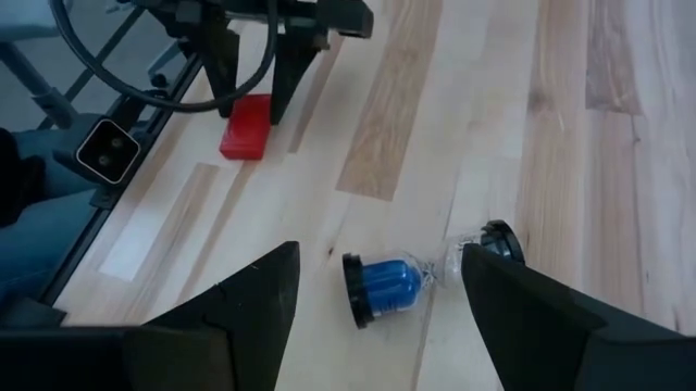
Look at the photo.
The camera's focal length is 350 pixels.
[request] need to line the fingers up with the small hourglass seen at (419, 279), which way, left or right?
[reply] right
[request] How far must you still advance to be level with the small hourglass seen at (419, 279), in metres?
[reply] 0.088 m
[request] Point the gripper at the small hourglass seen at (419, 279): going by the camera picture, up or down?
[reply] down
